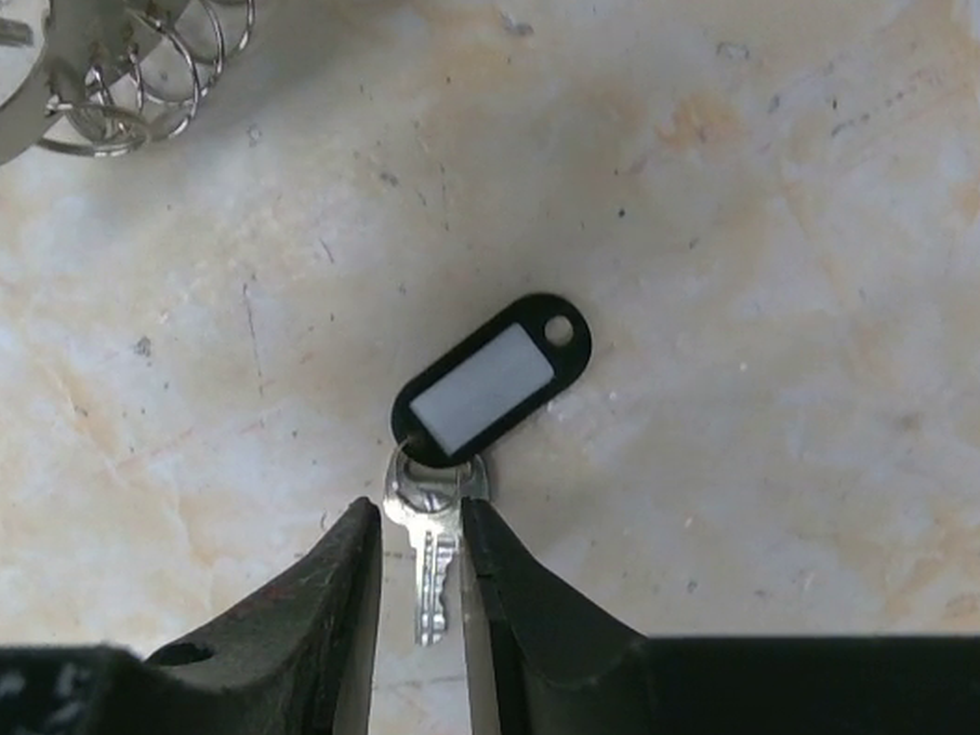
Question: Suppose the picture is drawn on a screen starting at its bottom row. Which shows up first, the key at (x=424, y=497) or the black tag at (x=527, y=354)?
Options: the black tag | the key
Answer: the key

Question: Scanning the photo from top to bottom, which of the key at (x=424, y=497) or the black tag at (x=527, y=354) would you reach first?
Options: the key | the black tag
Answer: the black tag

